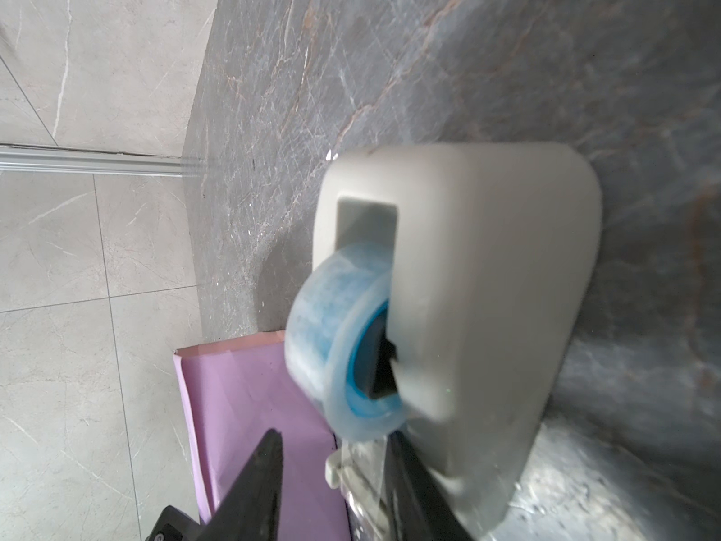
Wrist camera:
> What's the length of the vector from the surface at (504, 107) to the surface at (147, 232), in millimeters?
819 mm
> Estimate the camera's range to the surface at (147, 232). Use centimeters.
69.1 cm
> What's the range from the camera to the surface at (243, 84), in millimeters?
265 mm
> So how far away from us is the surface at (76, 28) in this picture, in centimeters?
33.3 cm
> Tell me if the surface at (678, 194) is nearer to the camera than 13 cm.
Yes
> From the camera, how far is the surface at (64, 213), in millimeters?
602 mm
